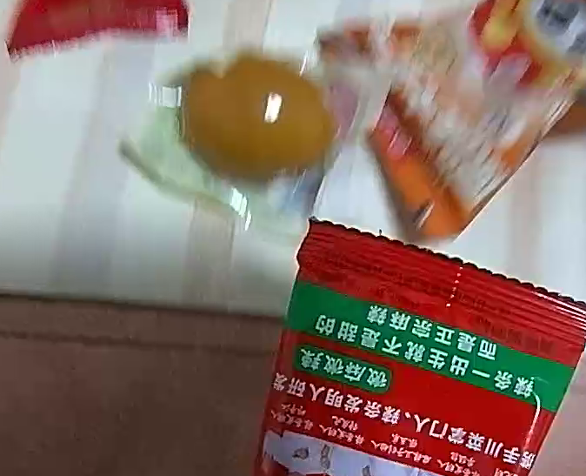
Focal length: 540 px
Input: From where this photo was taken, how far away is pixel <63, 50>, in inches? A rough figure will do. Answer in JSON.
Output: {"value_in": 7}
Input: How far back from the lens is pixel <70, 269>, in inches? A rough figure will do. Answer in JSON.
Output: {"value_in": 7}
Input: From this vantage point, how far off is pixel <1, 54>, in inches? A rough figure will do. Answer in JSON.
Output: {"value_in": 7}
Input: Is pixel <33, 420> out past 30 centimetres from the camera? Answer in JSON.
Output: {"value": false}
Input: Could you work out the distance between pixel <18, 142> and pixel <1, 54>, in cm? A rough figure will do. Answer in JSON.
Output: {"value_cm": 4}
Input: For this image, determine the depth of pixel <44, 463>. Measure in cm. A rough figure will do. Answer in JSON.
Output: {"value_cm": 17}
